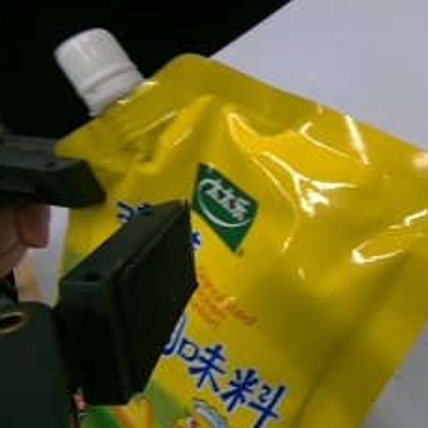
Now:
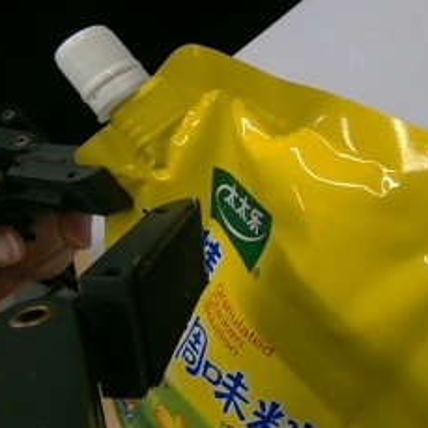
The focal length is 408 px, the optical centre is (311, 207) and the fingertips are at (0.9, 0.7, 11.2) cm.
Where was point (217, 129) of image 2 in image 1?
[206, 130]
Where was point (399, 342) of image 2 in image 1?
[362, 308]
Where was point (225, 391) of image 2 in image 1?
[201, 365]
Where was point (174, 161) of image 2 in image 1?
[162, 156]
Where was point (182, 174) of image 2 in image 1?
[167, 168]
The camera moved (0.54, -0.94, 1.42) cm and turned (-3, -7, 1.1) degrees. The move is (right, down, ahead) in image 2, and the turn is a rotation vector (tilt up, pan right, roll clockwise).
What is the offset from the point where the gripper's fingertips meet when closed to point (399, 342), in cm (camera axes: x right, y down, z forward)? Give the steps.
Match in image 1: (362, 308)
Lens distortion: small
With the camera's turn undone = (362, 308) rotated by (3, 7, -1.1) degrees = (415, 286)
Shift in y = 286 - 342 = -56 px
Pixels from centre = 286 - 207 = 79 px
Depth = (focal length * move down - pixels from centre * move ahead) / shift = (408 * (-0.94) - 79 * 1.42) / (-56) = (-383.52 - 112.18) / (-56) = -495.7 / (-56) = 8.9 cm
Right of the camera = (x - centre x) * depth / focal length = (399 - 311) * 8.9 / 408 = 1.9 cm
Down from the camera = (y - centre y) * depth / focal length = (342 - 207) * 8.9 / 408 = 2.9 cm
From the fingertips = (right, down, depth) - fingertips = (1.9, 2.9, 8.9) - (0.9, 0.7, 11.2) = (1.0, 2.2, -2.3) cm
Between the fingers? maybe
